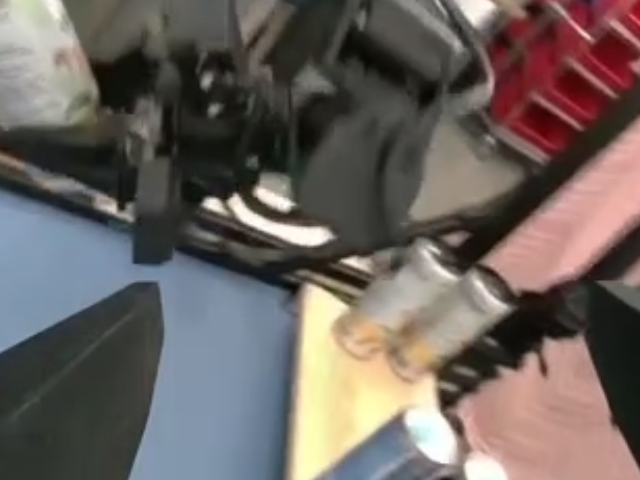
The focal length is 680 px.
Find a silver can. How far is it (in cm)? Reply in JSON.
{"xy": [470, 306], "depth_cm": 66.0}
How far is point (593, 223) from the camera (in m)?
0.739
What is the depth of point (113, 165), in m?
0.373
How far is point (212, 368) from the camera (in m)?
0.664
